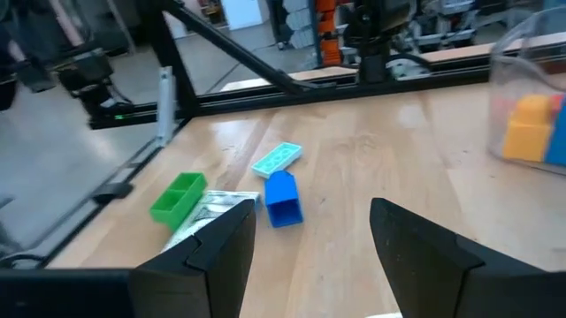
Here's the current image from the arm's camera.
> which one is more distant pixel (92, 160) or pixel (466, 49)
pixel (92, 160)
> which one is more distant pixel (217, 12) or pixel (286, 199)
pixel (217, 12)
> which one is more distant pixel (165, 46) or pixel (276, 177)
pixel (165, 46)
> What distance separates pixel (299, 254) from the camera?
24.8 cm
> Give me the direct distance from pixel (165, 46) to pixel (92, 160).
237.1 cm
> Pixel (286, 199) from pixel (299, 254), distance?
5.0 cm
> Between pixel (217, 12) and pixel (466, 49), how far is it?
509.9 cm
